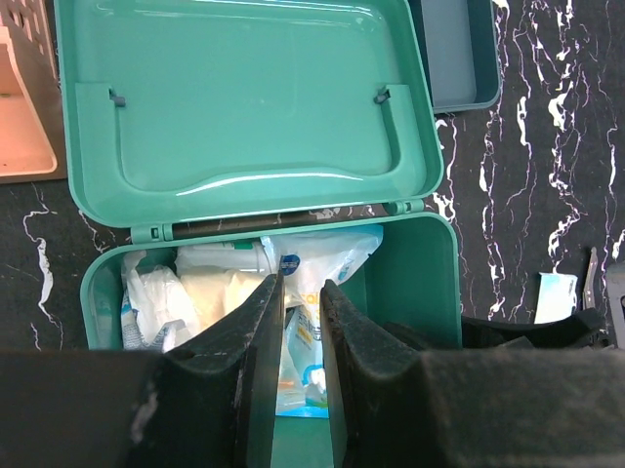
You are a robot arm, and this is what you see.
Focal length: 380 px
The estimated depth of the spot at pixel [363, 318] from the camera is 4 in.
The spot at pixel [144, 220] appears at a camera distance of 8 in.
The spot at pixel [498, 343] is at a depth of 10 in.
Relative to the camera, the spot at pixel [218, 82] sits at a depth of 9 in.
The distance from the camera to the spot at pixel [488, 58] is 15 in.
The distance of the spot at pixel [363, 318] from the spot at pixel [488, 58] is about 15 in.
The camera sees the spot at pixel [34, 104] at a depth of 8 in.
